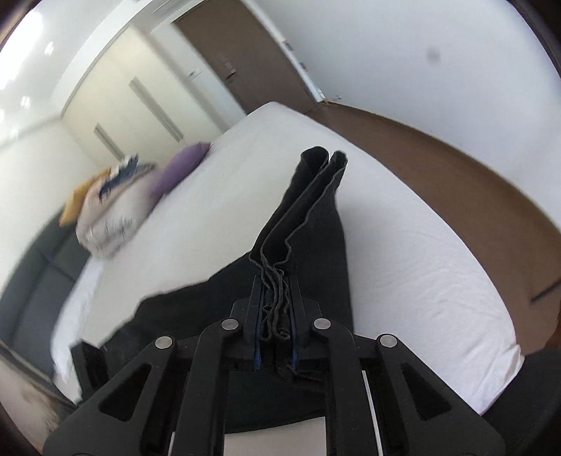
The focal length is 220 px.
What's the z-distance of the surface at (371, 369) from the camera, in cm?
Roughly 7 cm.
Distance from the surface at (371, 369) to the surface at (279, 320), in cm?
I'd say 5 cm.
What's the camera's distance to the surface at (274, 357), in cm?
It's roughly 9 cm from the lens.
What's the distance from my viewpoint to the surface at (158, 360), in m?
I'd say 0.06 m.
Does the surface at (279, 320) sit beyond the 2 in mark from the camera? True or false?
true
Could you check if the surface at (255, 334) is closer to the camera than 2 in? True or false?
false
